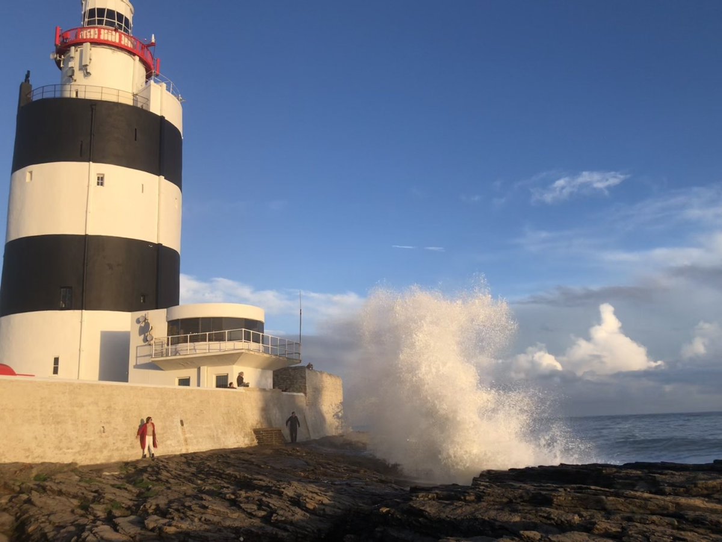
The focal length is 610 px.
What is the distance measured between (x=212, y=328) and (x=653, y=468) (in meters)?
14.8

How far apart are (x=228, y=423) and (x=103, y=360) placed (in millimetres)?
6740

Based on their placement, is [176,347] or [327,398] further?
[327,398]

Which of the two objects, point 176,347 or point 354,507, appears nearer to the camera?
point 354,507

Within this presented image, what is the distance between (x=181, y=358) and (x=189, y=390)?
329 centimetres

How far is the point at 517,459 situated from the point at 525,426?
4.43 ft

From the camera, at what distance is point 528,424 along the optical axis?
18078 mm

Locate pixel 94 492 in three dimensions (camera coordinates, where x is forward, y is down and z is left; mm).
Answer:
(11898, 4313, 5205)

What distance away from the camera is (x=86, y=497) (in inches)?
457

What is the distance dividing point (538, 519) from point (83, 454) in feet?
35.3

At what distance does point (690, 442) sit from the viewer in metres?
34.1

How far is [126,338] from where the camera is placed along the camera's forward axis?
917 inches

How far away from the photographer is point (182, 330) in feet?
70.6

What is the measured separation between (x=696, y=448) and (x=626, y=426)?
90.1 ft

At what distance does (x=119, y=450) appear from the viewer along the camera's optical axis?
49.6 feet

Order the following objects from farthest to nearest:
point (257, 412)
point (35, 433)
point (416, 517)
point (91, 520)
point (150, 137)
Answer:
point (150, 137)
point (257, 412)
point (35, 433)
point (91, 520)
point (416, 517)

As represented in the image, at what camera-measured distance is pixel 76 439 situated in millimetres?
14086

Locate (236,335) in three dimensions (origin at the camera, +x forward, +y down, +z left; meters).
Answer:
(21.33, 2.26, 4.34)

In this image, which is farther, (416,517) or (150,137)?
(150,137)

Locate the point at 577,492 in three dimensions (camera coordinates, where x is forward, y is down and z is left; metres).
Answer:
(8.98, 3.25, -3.18)

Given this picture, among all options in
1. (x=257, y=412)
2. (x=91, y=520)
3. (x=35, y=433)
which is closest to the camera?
(x=91, y=520)

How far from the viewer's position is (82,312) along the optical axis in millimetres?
22781

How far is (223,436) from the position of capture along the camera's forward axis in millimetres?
18719
